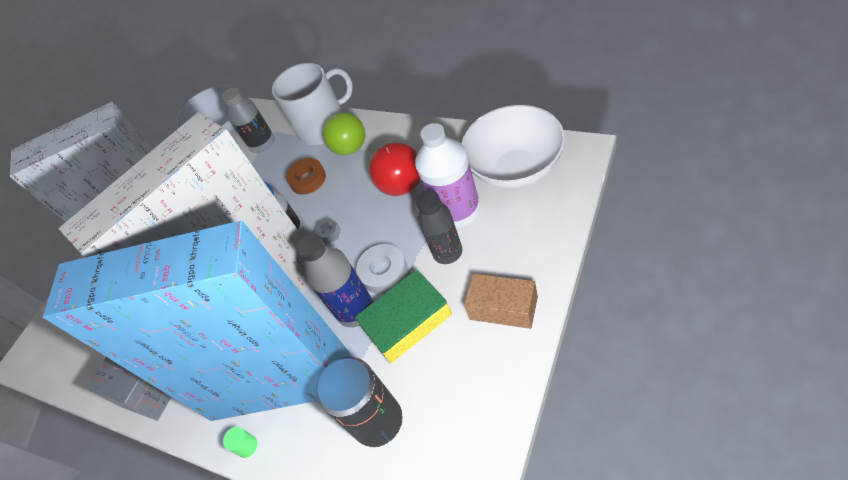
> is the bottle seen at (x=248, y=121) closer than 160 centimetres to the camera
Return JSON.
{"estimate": true}
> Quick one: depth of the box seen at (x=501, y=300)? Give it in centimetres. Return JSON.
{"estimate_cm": 74.6}
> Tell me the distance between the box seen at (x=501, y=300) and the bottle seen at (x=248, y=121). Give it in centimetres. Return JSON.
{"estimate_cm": 54.1}
